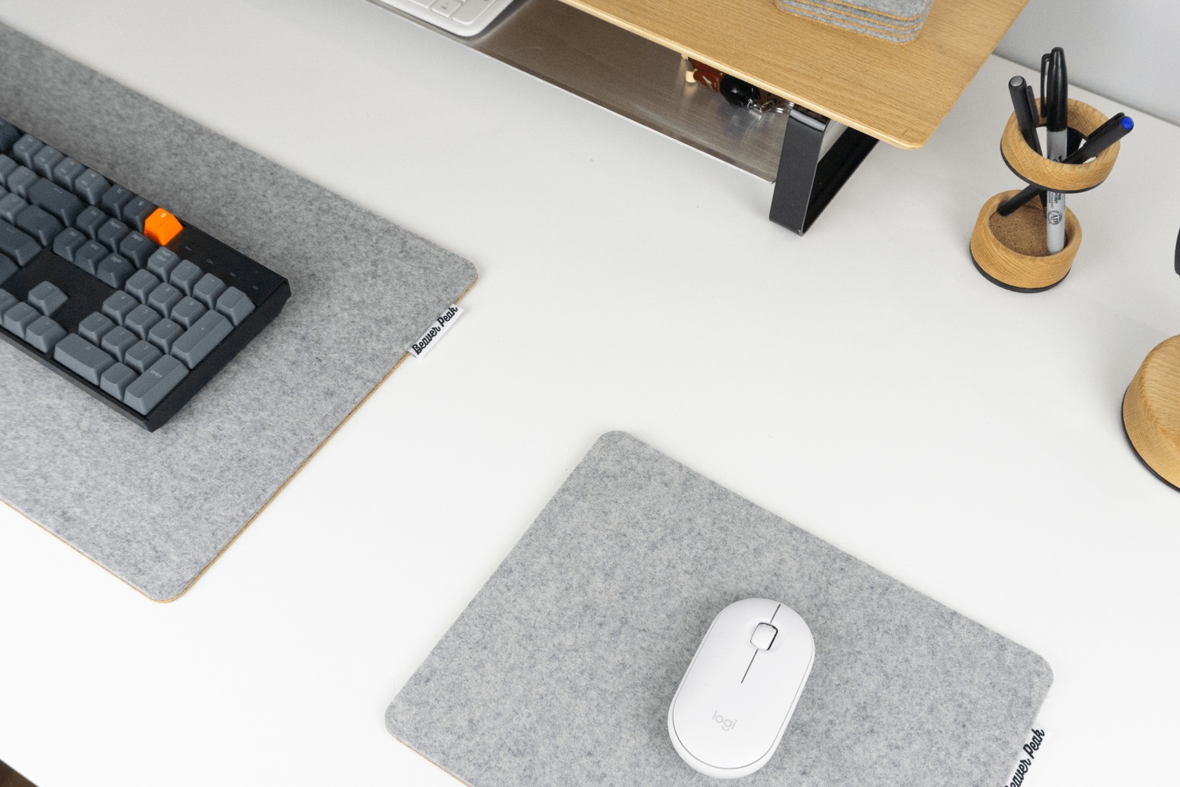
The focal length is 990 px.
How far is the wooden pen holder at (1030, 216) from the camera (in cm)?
65.5
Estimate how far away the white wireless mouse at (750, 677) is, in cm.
48.0
